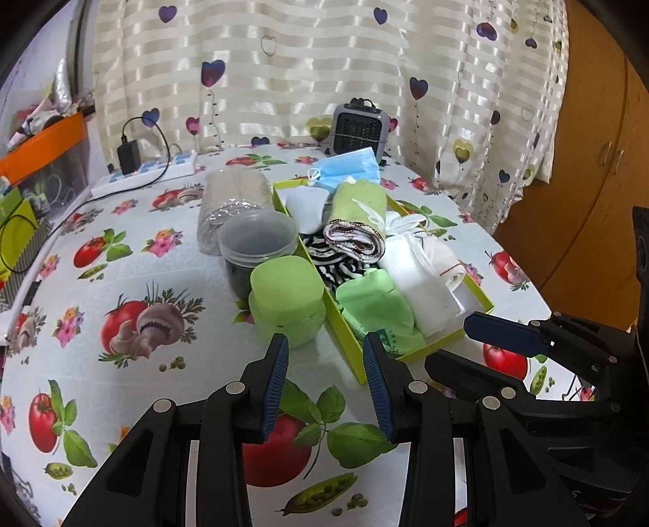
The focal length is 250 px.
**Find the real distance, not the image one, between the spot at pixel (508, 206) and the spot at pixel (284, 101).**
Straight line: 85.4 centimetres.

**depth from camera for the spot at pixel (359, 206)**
The spot at pixel (359, 206) sits about 21.7 centimetres away.

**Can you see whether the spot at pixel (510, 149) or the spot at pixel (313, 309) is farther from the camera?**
I'd go with the spot at pixel (510, 149).

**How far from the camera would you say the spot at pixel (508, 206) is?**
It's 74.0 centimetres away.

